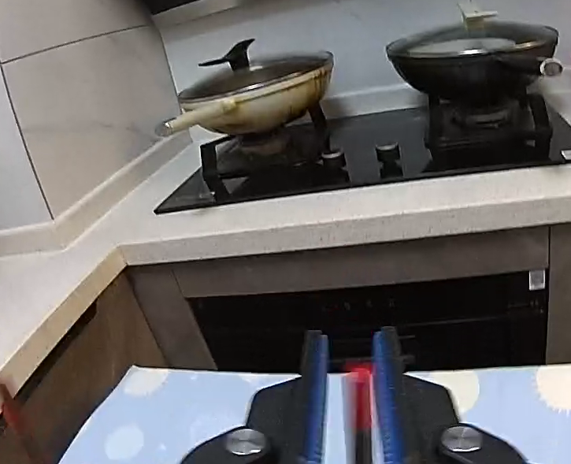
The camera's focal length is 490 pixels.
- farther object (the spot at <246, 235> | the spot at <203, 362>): The spot at <203, 362>.
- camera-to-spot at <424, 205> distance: 25 inches.
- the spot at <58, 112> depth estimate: 34 inches.
